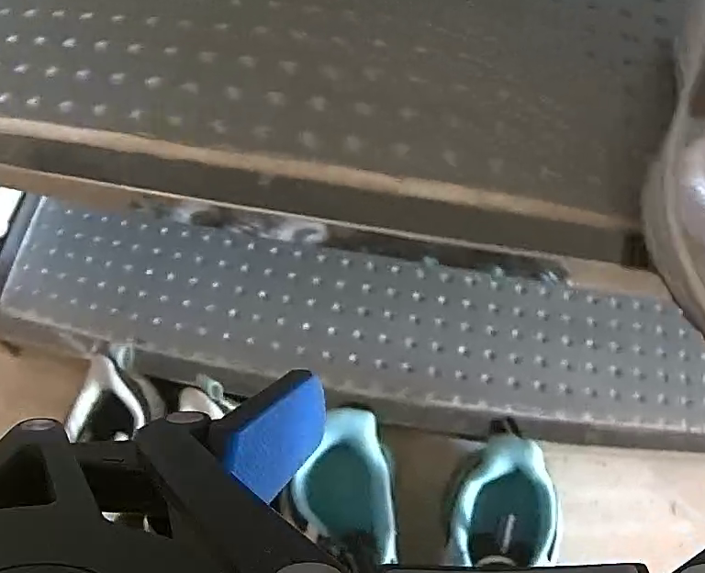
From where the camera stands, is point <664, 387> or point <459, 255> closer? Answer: point <459, 255>
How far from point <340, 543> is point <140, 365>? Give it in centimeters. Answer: 20.4 cm
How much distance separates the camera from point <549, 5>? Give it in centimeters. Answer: 32.1 cm
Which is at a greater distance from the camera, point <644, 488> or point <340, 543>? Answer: point <644, 488>
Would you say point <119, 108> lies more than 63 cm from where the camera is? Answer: no
